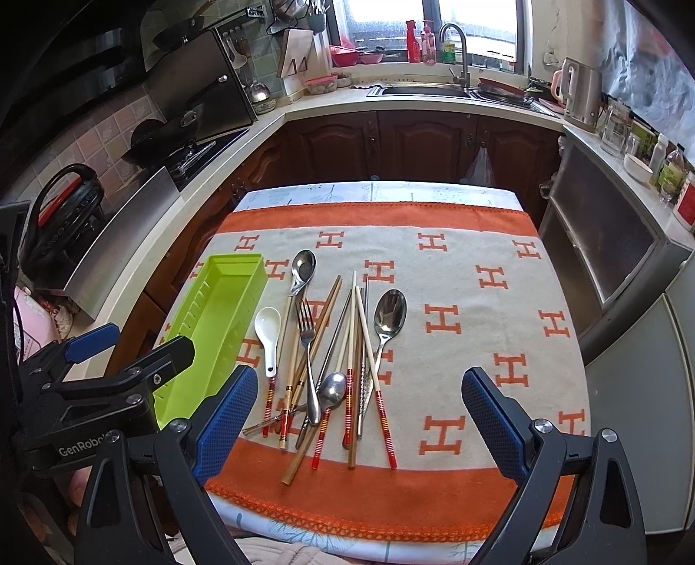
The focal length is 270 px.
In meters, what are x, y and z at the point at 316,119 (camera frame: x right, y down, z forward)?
(-0.163, -0.679, 0.836)

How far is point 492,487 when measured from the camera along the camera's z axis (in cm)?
20.7

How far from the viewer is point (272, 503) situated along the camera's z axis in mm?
222

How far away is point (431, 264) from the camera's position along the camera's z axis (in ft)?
1.317

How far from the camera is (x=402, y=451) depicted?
251 mm

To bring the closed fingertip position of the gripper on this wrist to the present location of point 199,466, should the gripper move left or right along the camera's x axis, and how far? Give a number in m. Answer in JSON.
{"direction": "left", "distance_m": 0.048}

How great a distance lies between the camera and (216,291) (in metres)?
0.421

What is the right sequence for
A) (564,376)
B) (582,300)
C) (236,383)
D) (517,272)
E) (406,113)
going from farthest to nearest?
1. (406,113)
2. (582,300)
3. (517,272)
4. (564,376)
5. (236,383)

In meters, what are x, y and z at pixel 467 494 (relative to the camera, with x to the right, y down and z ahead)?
(0.115, 0.208, 0.209)

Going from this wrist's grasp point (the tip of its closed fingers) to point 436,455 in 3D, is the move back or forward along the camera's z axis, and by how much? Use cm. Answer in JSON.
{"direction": "forward", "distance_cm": 11.3}

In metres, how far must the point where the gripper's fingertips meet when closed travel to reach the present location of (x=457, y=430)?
0.199

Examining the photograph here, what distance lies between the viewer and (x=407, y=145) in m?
0.884

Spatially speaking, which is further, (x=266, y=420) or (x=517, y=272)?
(x=517, y=272)

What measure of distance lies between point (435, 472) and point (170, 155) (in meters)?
1.035

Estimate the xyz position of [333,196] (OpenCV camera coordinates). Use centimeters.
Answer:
(-5.6, -22.3, 55.3)

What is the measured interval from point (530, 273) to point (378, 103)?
0.787 m

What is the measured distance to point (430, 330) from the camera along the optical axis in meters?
0.335

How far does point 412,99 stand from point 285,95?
1.872 feet

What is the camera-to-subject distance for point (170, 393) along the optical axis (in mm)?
311

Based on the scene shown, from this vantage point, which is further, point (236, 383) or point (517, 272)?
point (517, 272)

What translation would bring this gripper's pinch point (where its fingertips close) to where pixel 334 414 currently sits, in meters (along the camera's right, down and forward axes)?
(-0.030, 0.097, 0.157)

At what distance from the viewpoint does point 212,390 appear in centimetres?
28.2

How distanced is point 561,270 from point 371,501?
41.95 inches

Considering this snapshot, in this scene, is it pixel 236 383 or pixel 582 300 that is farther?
pixel 582 300

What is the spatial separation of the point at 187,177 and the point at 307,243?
442 mm

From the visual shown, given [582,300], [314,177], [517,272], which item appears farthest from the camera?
[314,177]

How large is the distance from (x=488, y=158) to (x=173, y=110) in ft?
4.360
